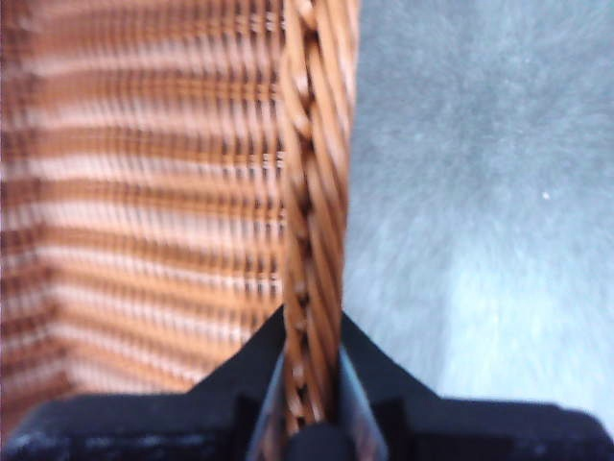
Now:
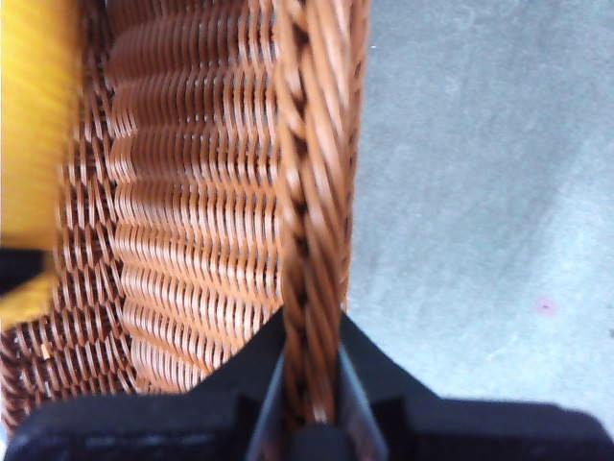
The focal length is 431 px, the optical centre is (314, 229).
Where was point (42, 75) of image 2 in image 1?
out of view
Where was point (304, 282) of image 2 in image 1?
moved
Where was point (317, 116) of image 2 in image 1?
moved
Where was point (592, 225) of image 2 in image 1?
[425, 335]
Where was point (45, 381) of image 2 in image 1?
out of view
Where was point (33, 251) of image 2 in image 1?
out of view
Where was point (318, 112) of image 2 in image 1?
moved
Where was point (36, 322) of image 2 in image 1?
out of view
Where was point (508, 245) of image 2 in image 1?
hidden
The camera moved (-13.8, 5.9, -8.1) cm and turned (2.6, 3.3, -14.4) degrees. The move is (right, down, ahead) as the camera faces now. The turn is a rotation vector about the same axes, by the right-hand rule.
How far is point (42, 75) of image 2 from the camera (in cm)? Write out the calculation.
Match in image 1: out of view, so can't triangulate
Depth ≈ 19.1 cm
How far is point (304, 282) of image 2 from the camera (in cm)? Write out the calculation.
Match in image 1: it moved, so can't triangulate
Depth ≈ 10.0 cm
